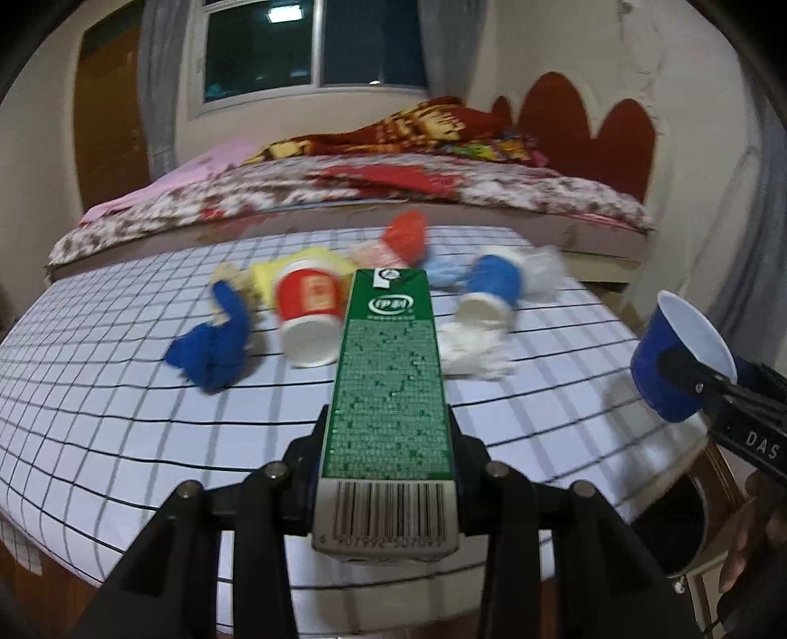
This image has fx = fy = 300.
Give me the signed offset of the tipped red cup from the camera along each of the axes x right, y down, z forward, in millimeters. (-57, -15, 223)
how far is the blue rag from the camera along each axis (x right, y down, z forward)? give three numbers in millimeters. (-130, 7, 209)
